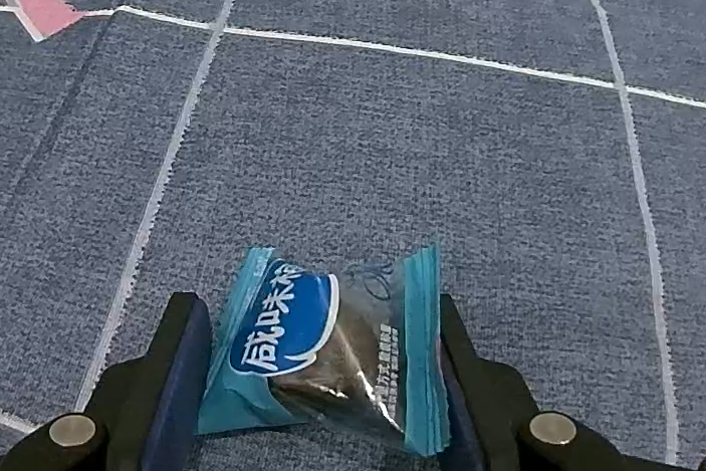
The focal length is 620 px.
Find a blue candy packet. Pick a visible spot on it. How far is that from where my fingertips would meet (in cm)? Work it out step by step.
Where the fingertips would meet: at (314, 327), depth: about 12.9 cm
Blue candy packet: at (303, 345), depth: about 9.9 cm
Forward = object depth - fingertip depth = 9.9 - 12.9 = -3.0 cm
Right of the fingertips: about -0.2 cm
Down from the fingertips: about -0.5 cm
Total distance = sqrt(forward^2 + right^2 + down^2) = sqrt((-3.0)^2 + (-0.2)^2 + (-0.5)^2) = 3.0 cm
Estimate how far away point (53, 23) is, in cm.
19.0
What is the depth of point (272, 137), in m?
0.160
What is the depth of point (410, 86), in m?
0.171
